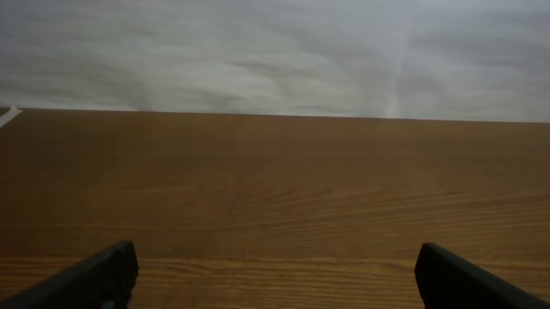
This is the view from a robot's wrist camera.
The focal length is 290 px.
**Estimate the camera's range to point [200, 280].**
Point [200, 280] sits about 285 millimeters away.

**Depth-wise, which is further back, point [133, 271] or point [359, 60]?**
That would be point [359, 60].

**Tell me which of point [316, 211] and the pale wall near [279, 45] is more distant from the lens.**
Probably the pale wall near [279, 45].

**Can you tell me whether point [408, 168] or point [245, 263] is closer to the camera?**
Point [245, 263] is closest.

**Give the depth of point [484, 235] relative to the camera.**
Maybe 351 millimeters.

